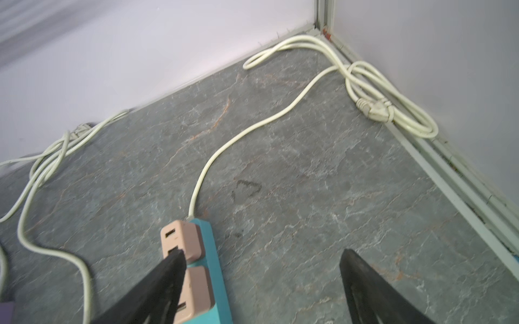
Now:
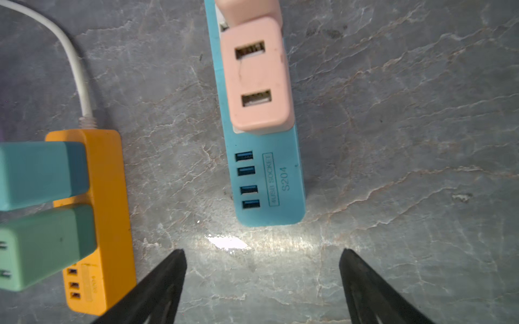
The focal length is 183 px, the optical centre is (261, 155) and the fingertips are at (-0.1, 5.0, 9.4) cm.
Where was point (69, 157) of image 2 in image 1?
out of view
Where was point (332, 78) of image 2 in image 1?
[241, 260]
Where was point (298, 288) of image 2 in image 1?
out of view
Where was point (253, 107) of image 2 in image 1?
[179, 312]
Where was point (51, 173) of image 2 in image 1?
out of view
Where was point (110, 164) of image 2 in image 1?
out of view
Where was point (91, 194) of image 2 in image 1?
out of view
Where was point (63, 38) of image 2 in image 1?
[83, 267]
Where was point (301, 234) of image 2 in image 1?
out of view
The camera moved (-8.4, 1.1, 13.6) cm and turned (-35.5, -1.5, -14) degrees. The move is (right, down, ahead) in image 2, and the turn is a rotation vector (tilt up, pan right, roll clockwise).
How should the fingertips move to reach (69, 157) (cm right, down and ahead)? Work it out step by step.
Match in image 1: out of view, so can't triangulate
Depth by eye ≈ 14.1 cm
Right of the camera ≈ -15.0 cm
Down from the camera ≈ 0.1 cm
From the fingertips = (right, down, depth) - fingertips = (-15.0, 0.1, 14.1) - (-0.1, 5.0, 9.4) = (-14.9, -4.9, 4.7) cm
If I closed now, would that point be between the fingertips? no
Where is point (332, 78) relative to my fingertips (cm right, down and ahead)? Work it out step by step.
Match in image 1: (241, 260)
Lens distortion: small
Without the rotation = (241, 260) rotated by (35.5, 1.5, 14) degrees = (239, 132)
Parallax in x = 239 - 332 = -93 px
Pixels from centre = 239 - 261 = -22 px
Depth = (focal length × move right - pixels from centre × move ahead) / parallax = (183 × (-8.4) - (-22) × 13.6) / (-93) = (-1537.2 - (-299.2)) / (-93) = -1238 / (-93) = 13.3 cm
Right of the camera ≈ 5.1 cm
Down from the camera ≈ -5.3 cm
From the fingertips = (right, down, depth) - fingertips = (5.1, -5.3, 13.3) - (-0.1, 5.0, 9.4) = (5.2, -10.3, 3.9) cm
If I closed now, would that point be between the fingertips? no
